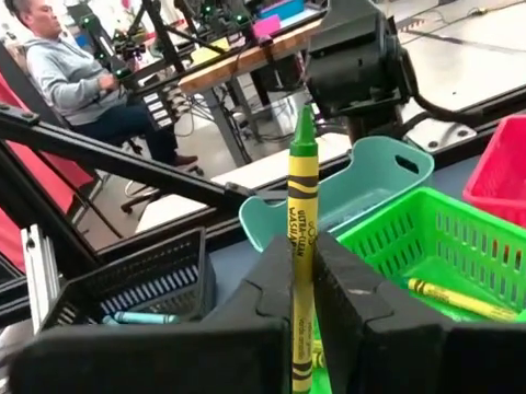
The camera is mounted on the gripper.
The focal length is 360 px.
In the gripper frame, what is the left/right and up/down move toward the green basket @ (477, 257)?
Right by 12.3cm / down by 6.2cm.
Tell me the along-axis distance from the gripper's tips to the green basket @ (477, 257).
Approx. 10.3cm.
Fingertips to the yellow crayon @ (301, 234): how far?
Approx. 1.4cm.
